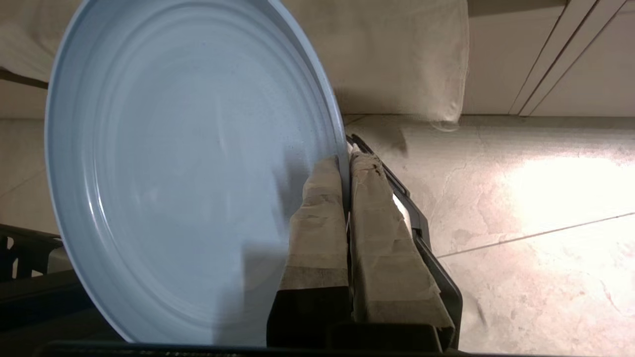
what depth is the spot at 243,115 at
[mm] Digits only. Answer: 162
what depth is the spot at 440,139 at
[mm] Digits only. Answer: 636
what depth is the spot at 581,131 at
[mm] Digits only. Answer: 538
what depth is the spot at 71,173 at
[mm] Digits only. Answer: 186
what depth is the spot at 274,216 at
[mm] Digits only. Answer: 167
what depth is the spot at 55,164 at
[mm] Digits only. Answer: 183
